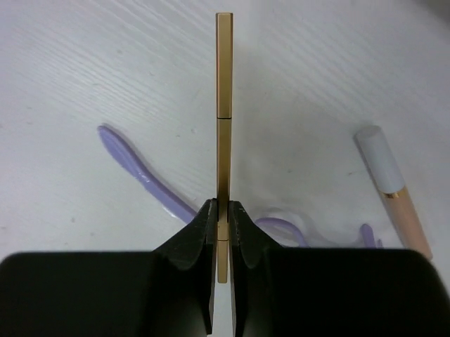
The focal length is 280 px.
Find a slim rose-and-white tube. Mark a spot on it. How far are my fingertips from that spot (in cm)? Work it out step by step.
Where the fingertips would meet: at (222, 206), depth ≈ 14.9 cm
Slim rose-and-white tube: at (370, 138), depth ≈ 14.9 cm
Forward = object depth − fingertip depth = 14.9 − 14.9 = 0.0 cm
Right of the fingertips ≈ 8.0 cm
Down from the fingertips ≈ -3.6 cm
Straight-line distance = √(forward² + right² + down²) = √(0.0² + 8.0² + (-3.6)²) = 8.8 cm
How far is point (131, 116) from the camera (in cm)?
15.8
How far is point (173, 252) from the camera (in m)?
0.079
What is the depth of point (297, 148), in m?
0.160
